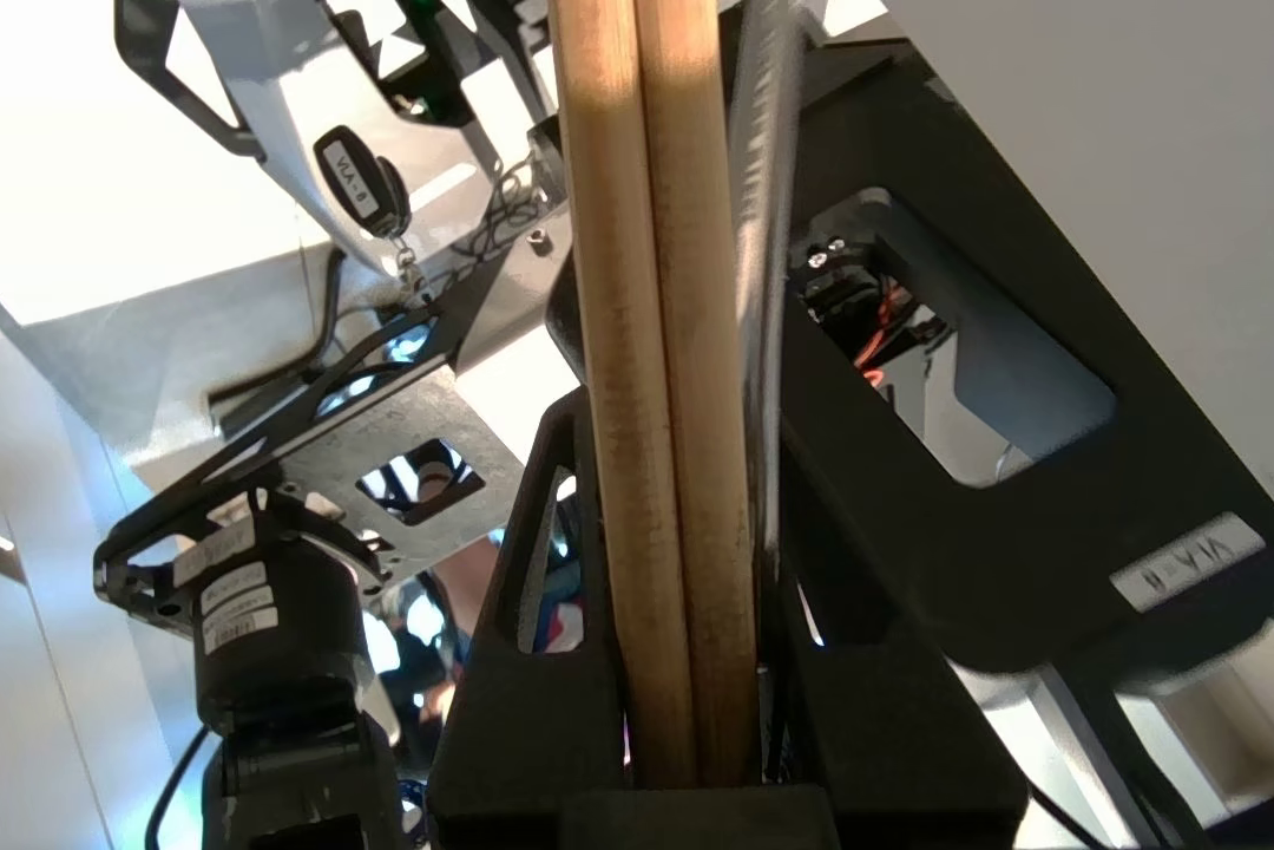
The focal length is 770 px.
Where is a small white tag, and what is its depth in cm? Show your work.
Pixel: (1184, 553)
Edges: (1123, 595), (1250, 528)
Apparent size = sqrt((1250 - 1123)^2 + (595 - 528)^2) = 144 px
Actual size ≈ 4.0 cm
Depth = focal length * actual size / apparent size = 770 * 4.0 / 144 = 21.4 cm
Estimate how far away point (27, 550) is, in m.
0.639
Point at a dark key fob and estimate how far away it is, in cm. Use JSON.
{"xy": [361, 180], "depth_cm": 38.7}
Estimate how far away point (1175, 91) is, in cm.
13.4
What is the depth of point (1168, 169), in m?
0.138
